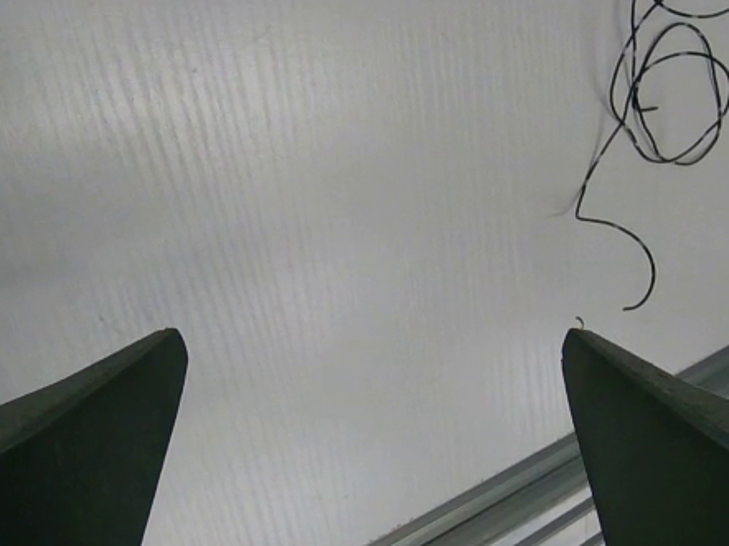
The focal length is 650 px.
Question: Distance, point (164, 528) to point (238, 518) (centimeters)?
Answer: 3 cm.

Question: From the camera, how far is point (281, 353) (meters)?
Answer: 0.24 m.

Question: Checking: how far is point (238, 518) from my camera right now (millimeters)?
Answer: 251 mm.

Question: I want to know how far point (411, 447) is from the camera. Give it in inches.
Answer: 11 in.

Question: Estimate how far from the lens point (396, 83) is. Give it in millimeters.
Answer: 244 mm.

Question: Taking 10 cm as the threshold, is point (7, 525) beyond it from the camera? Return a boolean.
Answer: False

